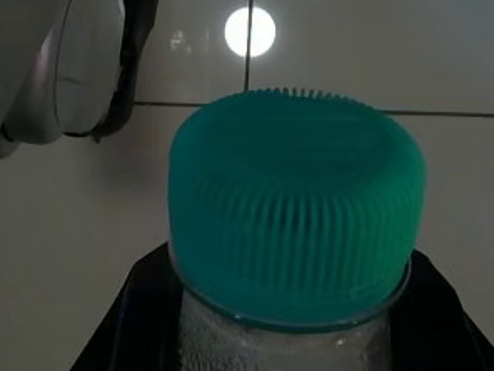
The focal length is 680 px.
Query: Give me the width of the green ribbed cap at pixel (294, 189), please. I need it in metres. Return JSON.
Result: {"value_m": 0.028}
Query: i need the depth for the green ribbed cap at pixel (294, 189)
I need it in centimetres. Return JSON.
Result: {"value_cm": 6.8}
